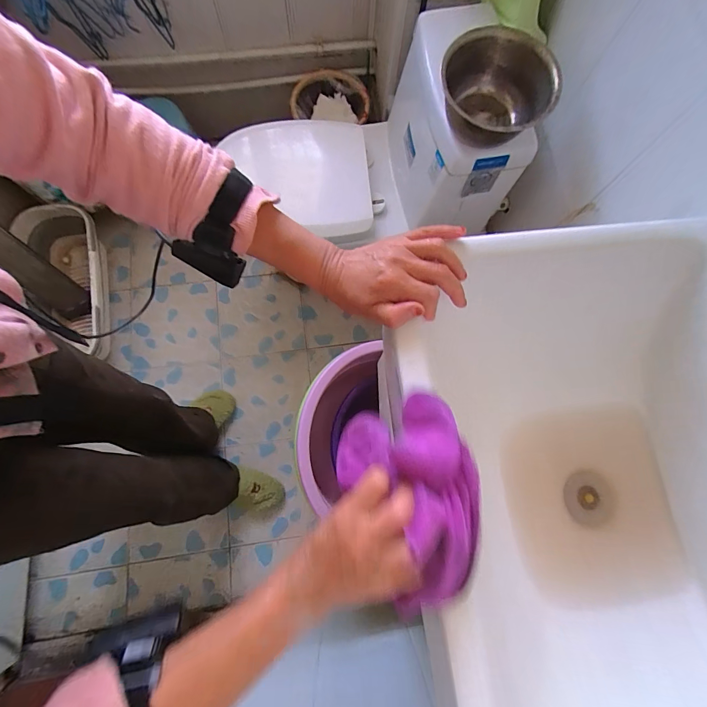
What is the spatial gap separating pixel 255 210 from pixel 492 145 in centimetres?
53.6

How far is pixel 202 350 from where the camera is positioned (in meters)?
1.264

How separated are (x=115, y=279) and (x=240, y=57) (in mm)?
879

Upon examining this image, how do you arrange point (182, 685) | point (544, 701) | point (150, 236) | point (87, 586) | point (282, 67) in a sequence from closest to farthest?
point (182, 685) → point (544, 701) → point (87, 586) → point (282, 67) → point (150, 236)

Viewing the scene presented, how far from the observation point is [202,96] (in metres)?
1.254

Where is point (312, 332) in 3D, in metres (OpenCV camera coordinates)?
(-0.146, -0.075, 1.295)

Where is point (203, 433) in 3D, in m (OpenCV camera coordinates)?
(-0.394, 0.211, 0.941)

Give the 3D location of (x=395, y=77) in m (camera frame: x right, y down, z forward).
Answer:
(0.125, -0.832, 1.083)

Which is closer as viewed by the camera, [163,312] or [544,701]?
[544,701]

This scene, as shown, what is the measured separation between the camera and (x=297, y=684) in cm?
72.1

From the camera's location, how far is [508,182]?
76.3cm

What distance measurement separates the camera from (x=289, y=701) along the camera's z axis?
0.694 m

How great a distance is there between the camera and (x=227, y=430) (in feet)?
3.950

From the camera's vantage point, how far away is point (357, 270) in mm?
346

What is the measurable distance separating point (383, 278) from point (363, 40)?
1149mm

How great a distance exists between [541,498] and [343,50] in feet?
4.378

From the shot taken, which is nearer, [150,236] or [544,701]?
[544,701]

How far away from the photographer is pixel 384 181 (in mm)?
1011

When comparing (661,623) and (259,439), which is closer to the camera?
(661,623)

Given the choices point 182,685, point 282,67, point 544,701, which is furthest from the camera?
point 282,67

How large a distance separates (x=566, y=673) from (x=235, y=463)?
971 millimetres

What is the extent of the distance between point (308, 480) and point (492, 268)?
55.0cm

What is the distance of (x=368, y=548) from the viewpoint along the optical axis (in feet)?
0.914
